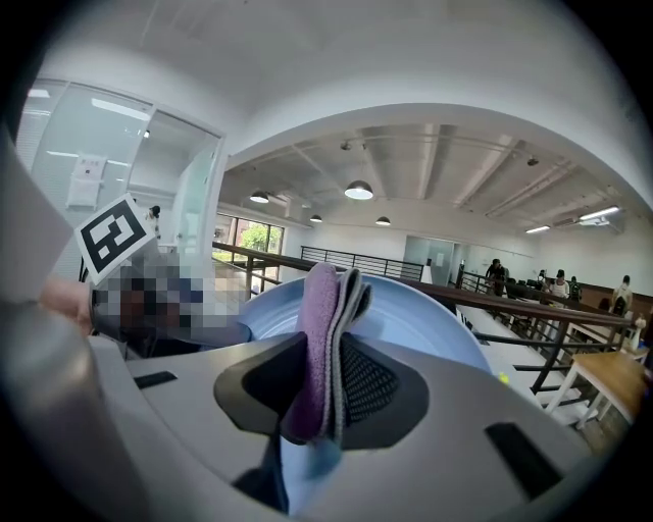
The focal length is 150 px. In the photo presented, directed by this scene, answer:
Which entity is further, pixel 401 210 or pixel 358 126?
pixel 401 210

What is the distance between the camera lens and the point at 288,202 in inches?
195.25

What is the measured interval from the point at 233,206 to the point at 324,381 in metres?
5.710

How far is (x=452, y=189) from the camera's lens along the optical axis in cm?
408.2

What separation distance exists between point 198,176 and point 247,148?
0.705 metres

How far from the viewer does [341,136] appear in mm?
2831

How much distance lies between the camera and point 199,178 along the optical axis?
4.763ft

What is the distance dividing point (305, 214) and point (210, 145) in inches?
245.47

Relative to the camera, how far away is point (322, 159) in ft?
12.992

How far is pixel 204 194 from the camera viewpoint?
151.2 cm

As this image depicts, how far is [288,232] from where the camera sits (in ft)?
24.605

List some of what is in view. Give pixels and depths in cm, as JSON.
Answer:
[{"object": "folded purple cloth", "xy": [318, 307], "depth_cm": 10.8}]

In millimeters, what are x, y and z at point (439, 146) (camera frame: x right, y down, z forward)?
(2587, -2612, 2597)

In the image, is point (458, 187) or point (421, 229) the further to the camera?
point (421, 229)

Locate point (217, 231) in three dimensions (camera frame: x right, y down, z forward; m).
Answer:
(-3.996, -1.023, 4.954)

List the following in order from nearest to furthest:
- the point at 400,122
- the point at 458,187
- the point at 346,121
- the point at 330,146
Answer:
the point at 400,122, the point at 346,121, the point at 330,146, the point at 458,187

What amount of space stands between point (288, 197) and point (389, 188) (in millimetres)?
3646

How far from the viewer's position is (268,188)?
545.5 cm
